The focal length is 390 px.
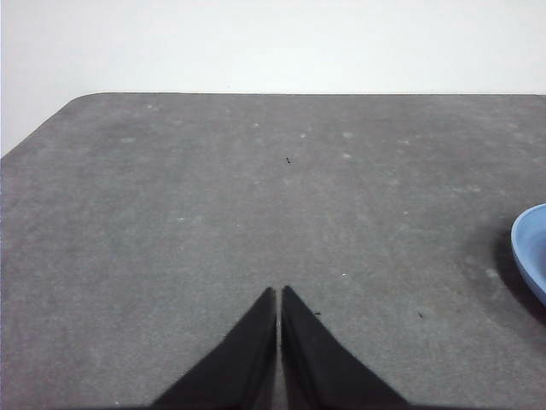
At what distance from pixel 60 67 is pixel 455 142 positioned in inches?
25.20

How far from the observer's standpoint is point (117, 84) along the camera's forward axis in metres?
0.677

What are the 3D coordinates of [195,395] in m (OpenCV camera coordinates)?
(-0.015, 0.034, 0.070)

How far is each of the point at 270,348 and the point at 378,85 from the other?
68.9cm

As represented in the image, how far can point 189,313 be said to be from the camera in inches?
10.73

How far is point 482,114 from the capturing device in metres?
0.642

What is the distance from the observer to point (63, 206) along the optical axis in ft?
1.254

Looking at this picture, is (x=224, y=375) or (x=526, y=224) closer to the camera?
(x=224, y=375)

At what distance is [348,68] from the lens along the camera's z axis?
2.275ft

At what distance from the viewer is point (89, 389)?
0.734 ft

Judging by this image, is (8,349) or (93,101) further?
(93,101)

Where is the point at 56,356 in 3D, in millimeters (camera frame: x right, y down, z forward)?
(-138, 94, 241)

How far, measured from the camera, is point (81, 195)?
0.400 meters

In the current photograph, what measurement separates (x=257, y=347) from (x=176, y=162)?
0.411m

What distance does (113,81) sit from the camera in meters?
0.673

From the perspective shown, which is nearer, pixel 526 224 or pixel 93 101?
pixel 526 224

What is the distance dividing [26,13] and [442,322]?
721mm
